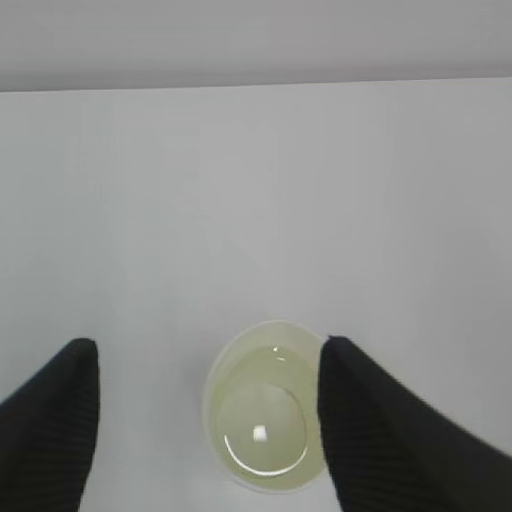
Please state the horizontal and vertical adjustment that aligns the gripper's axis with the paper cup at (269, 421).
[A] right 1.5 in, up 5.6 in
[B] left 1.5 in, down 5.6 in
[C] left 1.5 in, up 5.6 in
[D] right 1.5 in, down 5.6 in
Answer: D
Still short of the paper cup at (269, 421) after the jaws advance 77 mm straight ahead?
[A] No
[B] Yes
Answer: B
